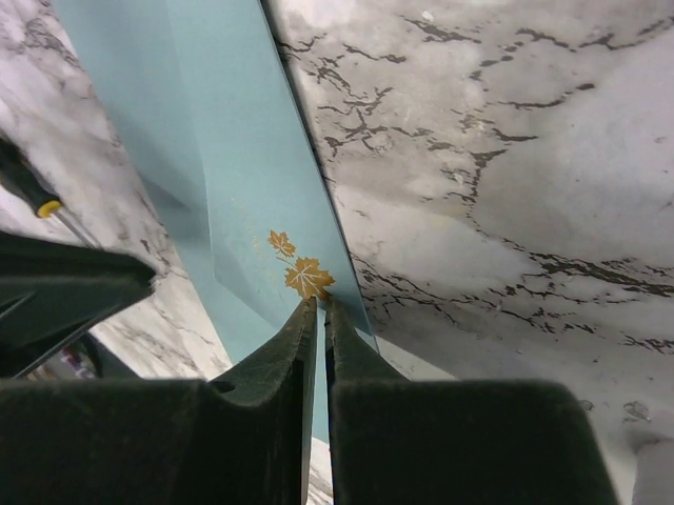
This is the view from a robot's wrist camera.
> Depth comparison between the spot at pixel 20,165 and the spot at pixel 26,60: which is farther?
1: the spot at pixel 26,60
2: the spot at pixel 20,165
2
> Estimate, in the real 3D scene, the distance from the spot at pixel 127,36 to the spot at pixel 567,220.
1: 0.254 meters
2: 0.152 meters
2
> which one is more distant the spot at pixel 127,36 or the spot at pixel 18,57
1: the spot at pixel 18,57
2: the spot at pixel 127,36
1
